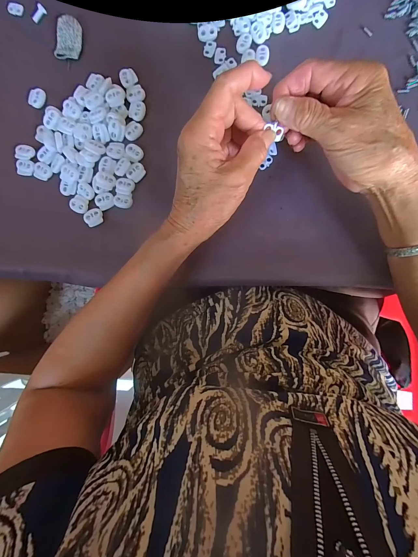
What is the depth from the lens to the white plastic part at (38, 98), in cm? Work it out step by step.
Edge pixels: (37, 88), (37, 109)
Real size across the view ≈ 2.6 cm
Size in the image = 109 - 88 = 21 px
Focal length ≈ 260 px
Depth = focal length × real size / size in the image = 260 × 2.6 / 21 = 32.2 cm
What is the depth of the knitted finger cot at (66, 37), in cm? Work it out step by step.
Edge pixels: (70, 15), (66, 60)
Real size across the view ≈ 5.4 cm
Size in the image = √((70 - 66)² + (60 - 15)²) = 45 px
Depth = focal length × real size / size in the image = 260 × 5.4 / 45 = 31.2 cm
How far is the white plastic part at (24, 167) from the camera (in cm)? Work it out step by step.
Edge pixels: (15, 164), (34, 164)
Real size across the view ≈ 2.3 cm
Size in the image = 34 - 15 = 19 px
Depth = focal length × real size / size in the image = 260 × 2.3 / 19 = 31.5 cm
